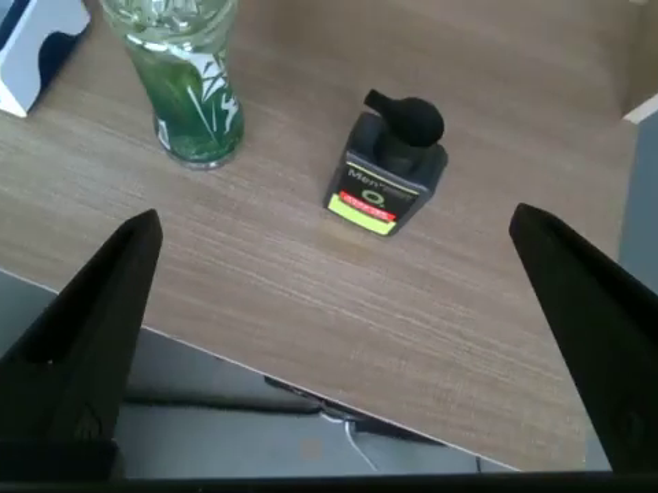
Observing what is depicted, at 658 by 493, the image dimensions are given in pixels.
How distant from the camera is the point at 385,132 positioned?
28.8 cm

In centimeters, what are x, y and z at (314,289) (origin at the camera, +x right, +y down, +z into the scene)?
(-1.2, 3.5, 36.2)

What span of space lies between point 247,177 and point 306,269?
0.093 metres

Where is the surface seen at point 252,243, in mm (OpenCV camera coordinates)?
(-62, -3, 363)

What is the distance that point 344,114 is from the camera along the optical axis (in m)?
0.407

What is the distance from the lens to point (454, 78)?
0.435m

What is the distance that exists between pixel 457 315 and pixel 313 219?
0.471 ft

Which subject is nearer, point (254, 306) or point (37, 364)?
point (37, 364)

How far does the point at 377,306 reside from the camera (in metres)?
0.369

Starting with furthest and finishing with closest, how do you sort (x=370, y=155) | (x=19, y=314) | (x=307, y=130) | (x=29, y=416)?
(x=19, y=314)
(x=307, y=130)
(x=370, y=155)
(x=29, y=416)

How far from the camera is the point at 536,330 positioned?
389 mm

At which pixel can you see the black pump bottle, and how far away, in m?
(390, 163), 0.301 m

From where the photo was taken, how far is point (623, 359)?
0.090 metres

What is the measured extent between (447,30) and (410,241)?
0.724 feet

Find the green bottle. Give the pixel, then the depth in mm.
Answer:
(187, 76), 260 mm

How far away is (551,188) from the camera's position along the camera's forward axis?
424 millimetres

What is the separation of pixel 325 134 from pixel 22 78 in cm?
24.9

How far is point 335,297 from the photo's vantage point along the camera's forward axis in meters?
0.364

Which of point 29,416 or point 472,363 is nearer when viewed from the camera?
point 29,416
